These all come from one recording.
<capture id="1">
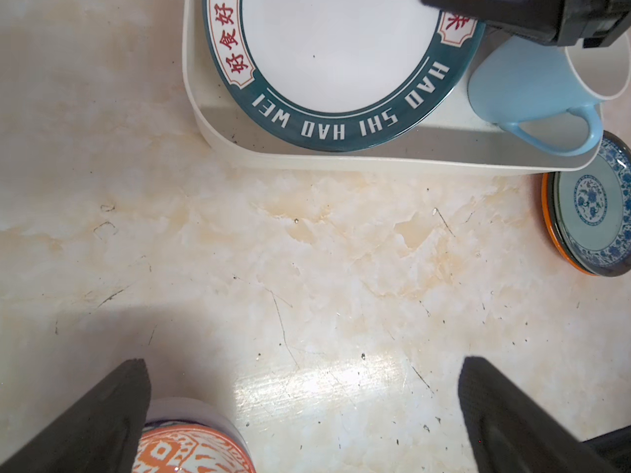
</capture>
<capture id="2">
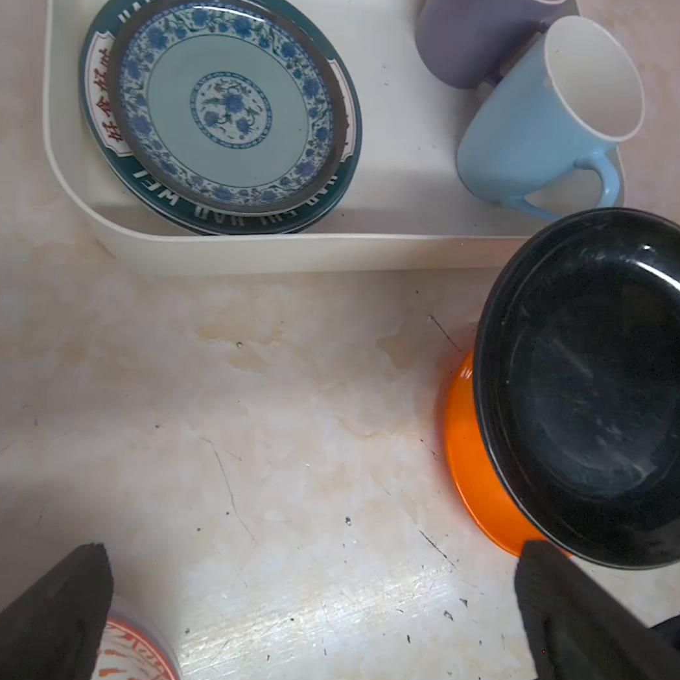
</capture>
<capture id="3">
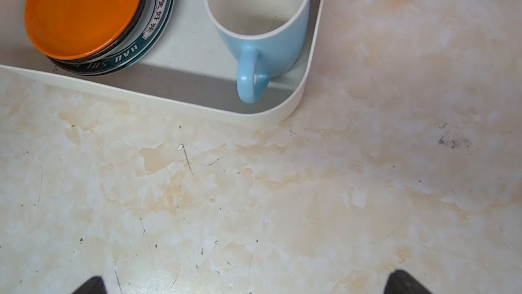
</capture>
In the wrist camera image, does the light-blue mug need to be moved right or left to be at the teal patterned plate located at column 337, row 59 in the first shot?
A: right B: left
B: left

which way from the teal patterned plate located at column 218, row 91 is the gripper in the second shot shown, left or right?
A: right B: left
A: right

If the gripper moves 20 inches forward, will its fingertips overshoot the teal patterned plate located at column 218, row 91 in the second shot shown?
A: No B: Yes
B: Yes

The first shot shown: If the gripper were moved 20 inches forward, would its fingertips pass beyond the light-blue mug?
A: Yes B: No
A: Yes

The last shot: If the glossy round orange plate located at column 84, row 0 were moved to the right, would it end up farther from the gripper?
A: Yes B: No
B: No

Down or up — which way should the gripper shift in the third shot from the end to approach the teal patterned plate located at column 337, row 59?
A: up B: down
A: up

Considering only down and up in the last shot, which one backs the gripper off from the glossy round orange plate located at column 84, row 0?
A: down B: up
A: down

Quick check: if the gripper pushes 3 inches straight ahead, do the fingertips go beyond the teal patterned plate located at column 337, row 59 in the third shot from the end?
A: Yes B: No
B: No

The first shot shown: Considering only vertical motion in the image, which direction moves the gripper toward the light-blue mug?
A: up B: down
A: up

